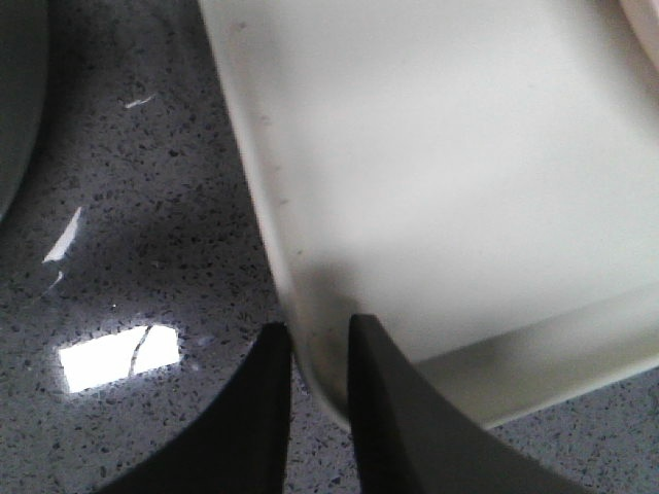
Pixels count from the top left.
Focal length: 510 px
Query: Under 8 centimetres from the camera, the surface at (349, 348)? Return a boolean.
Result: false
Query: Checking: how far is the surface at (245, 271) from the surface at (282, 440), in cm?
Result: approx. 11.0 centimetres
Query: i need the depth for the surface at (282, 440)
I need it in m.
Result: approx. 0.090 metres
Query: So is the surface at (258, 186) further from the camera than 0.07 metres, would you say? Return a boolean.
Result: true
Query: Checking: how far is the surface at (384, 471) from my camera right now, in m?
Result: approx. 0.076 metres
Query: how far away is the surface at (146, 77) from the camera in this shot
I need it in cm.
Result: approx. 18.7 centimetres
